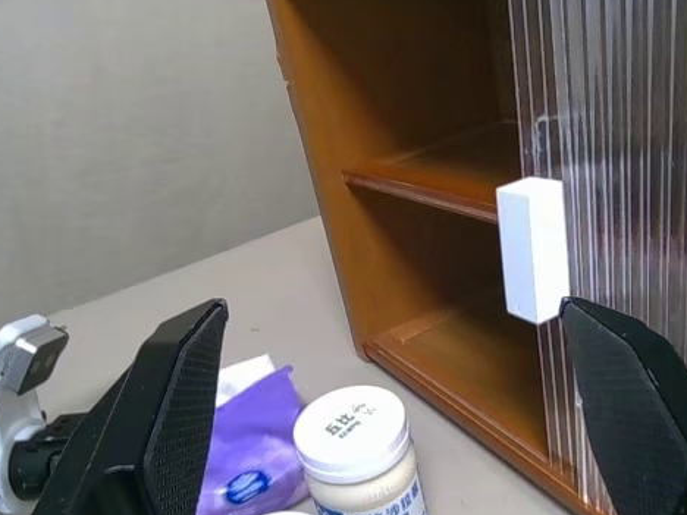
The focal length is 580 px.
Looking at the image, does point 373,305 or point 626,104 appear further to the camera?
point 373,305

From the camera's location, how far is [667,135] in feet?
0.582

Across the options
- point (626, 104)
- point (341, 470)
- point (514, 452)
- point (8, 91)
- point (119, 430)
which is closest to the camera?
point (119, 430)

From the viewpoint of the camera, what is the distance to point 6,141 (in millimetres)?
949

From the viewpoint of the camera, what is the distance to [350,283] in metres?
0.428

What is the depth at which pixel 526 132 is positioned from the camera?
8.91 inches

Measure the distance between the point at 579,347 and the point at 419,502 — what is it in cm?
18.9

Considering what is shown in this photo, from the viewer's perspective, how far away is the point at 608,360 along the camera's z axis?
0.297 feet

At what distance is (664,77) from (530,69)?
5.2 cm

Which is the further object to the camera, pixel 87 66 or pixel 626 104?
pixel 87 66

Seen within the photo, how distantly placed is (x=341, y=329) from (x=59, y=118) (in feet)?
2.360

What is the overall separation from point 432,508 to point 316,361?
0.610 ft

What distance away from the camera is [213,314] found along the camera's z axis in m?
0.102

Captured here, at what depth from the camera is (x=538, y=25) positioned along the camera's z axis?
204mm

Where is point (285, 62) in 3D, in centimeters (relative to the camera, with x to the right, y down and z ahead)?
(-3.7, -12.3, 37.2)

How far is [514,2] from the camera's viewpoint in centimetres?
20.9

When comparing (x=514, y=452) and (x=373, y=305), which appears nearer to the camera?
(x=514, y=452)

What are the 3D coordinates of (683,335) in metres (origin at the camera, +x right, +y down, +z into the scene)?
(0.117, 0.027, 0.197)

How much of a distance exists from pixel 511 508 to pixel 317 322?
27.2 cm

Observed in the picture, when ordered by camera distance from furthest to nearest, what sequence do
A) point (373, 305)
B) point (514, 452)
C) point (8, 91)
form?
point (8, 91) → point (373, 305) → point (514, 452)

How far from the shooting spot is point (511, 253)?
9.00 inches

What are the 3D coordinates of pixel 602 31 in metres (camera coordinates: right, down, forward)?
(0.081, -0.071, 0.184)
